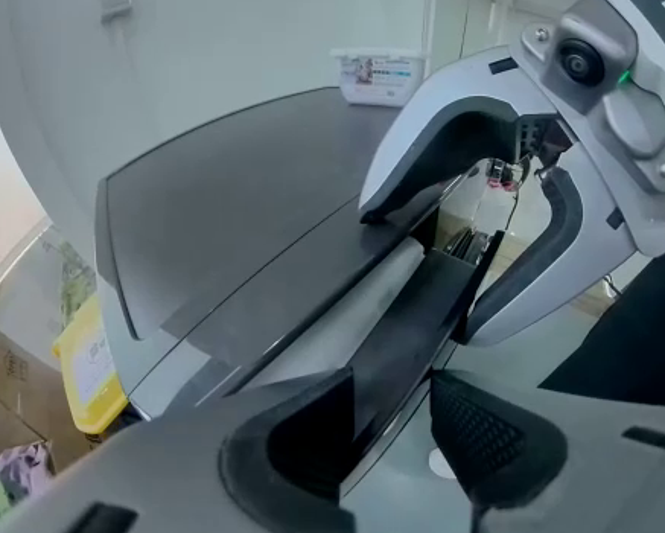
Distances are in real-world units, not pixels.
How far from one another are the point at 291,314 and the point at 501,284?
0.314 feet

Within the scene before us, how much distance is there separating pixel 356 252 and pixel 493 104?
97 mm

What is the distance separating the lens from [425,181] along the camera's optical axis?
0.389ft

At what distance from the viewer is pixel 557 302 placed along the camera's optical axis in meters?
0.063

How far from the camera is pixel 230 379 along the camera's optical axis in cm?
9.1

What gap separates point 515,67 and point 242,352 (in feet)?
0.556

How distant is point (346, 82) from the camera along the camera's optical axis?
0.332 meters

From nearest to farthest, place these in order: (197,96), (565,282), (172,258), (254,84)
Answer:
(565,282), (172,258), (197,96), (254,84)

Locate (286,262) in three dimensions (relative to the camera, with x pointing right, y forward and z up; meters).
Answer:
(-0.025, 0.126, 0.002)

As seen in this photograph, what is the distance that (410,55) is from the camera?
25.3 centimetres

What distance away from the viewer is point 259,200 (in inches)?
6.83

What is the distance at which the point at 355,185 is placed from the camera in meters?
0.170

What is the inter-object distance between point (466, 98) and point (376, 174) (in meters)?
0.056

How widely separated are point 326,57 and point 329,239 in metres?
1.158

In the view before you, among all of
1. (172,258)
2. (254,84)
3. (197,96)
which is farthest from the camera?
(254,84)

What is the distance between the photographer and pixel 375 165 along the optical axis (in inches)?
4.36

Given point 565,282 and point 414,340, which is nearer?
point 565,282

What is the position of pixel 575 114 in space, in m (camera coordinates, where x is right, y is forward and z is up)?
(0.088, 0.045, 0.059)

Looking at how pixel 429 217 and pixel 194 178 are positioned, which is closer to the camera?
pixel 429 217

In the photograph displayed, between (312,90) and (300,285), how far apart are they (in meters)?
0.623

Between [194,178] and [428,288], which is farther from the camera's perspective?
[194,178]

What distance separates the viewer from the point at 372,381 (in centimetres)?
10.8

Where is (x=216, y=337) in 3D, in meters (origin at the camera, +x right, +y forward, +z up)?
(-0.054, 0.103, -0.032)
